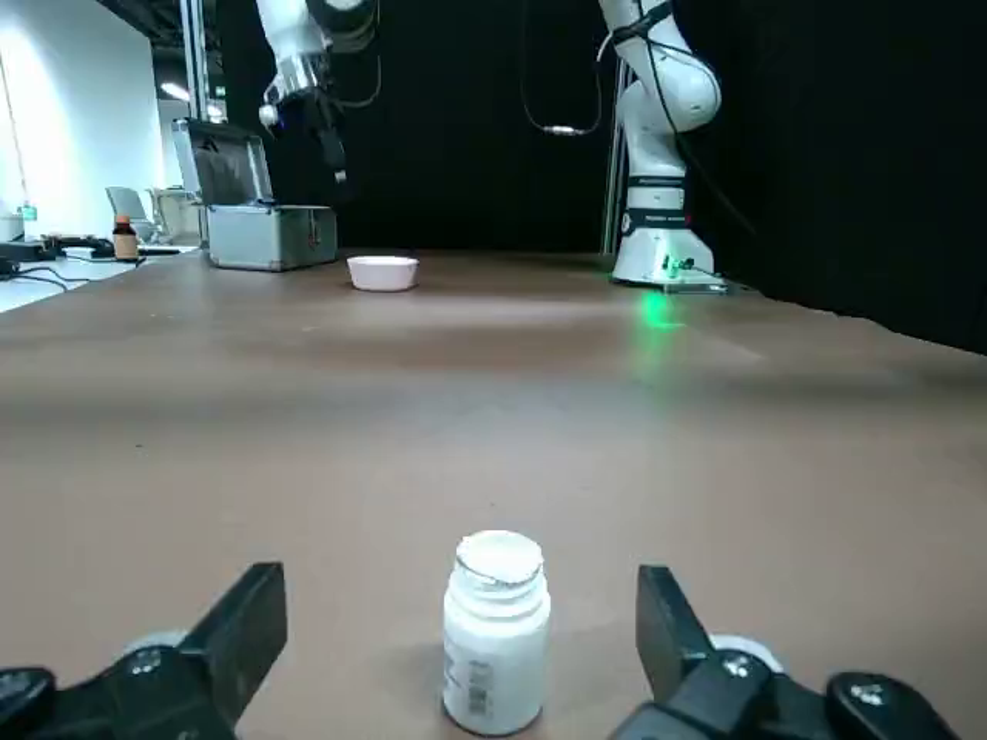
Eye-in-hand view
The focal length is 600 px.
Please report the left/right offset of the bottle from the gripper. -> right 0.8 centimetres
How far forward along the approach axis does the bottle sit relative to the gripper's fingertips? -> approximately 1.6 centimetres
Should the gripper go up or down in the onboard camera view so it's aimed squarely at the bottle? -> down
